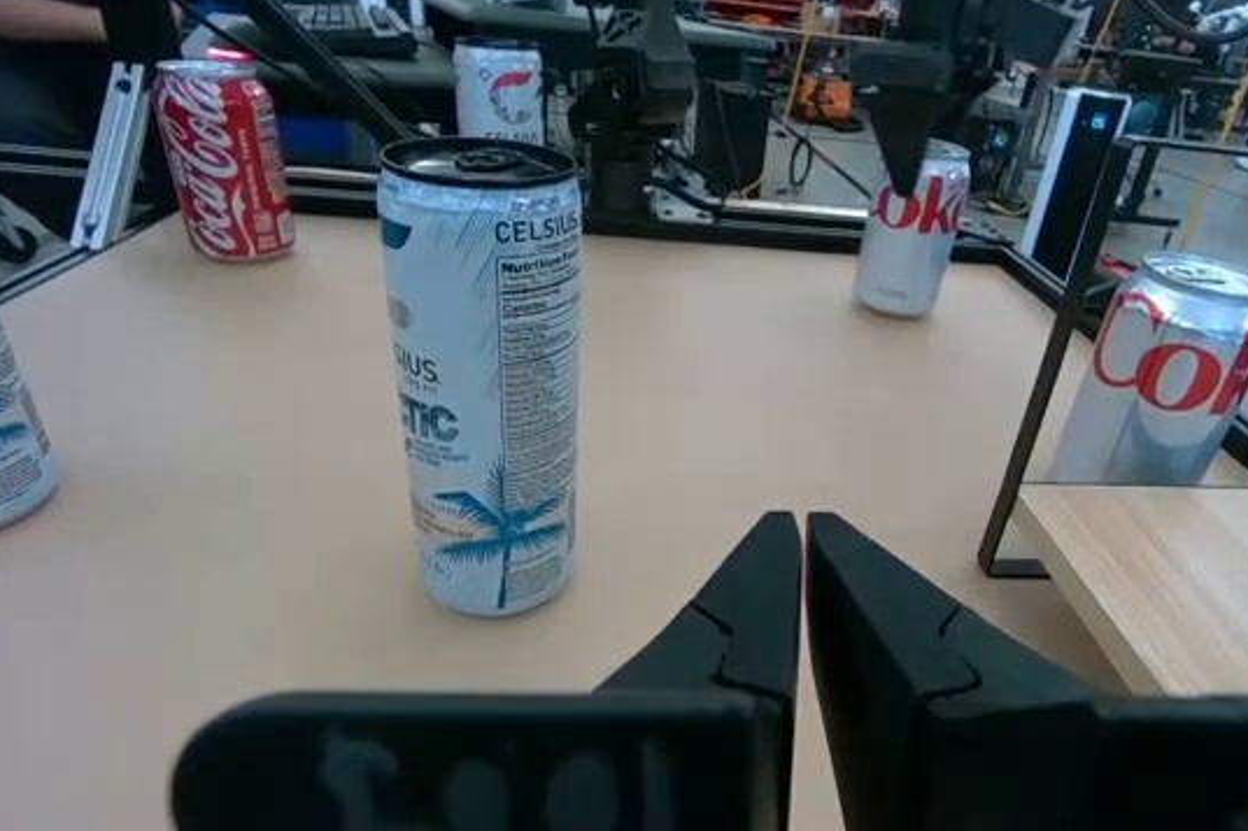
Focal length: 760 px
To bring the silver beverage can at x=480, y=199 to the red can at x=213, y=101, is the motion to the right or to the left in the image? -> Left
Using the red can at x=213, y=101 as the baseline, is the silver beverage can at x=480, y=199 farther from the camera or closer to it? -> Closer
